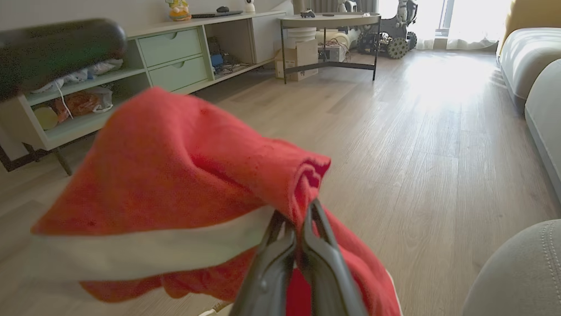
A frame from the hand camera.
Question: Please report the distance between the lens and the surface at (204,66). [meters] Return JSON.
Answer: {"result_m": 1.84}

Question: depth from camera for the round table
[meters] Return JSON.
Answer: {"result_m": 2.00}

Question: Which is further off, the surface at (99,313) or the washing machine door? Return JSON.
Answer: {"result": null}

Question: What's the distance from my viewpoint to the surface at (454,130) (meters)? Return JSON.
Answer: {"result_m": 1.35}

